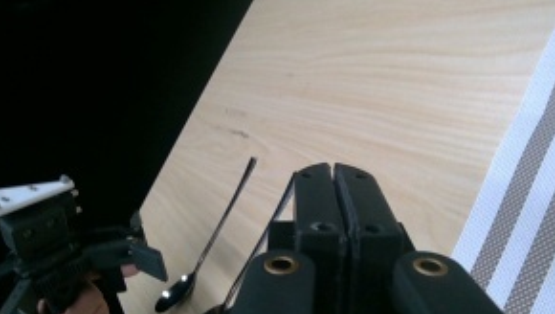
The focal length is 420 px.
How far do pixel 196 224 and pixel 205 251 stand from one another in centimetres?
5.3

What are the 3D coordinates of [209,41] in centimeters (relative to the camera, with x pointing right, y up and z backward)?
(-20.1, 34.5, -125.2)

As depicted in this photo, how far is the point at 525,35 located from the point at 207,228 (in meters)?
0.34

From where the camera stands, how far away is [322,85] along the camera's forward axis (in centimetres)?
40.4

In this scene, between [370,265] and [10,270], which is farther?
[10,270]

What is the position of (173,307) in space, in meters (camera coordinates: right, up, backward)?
(-0.108, -0.157, -0.432)

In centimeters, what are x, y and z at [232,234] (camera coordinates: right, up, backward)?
(-4.4, -7.6, -40.9)

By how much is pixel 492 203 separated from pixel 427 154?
5.9 cm

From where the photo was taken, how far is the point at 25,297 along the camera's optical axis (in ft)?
1.00

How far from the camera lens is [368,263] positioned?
0.08m

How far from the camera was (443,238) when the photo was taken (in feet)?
0.78

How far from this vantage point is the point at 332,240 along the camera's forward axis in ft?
0.26

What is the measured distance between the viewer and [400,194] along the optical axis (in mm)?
274

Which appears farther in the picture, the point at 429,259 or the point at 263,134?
the point at 263,134

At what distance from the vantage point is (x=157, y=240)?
53.5cm

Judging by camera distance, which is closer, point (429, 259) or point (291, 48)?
point (429, 259)

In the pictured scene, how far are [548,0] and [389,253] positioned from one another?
25.7 cm

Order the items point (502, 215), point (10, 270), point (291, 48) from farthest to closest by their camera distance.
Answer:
point (291, 48) > point (10, 270) > point (502, 215)

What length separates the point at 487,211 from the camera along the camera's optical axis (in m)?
0.22

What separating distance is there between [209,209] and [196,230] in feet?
0.10

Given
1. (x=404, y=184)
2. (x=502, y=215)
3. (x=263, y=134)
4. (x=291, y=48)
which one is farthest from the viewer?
(x=291, y=48)

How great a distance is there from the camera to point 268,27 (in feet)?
1.87

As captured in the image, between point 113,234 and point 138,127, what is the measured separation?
866mm
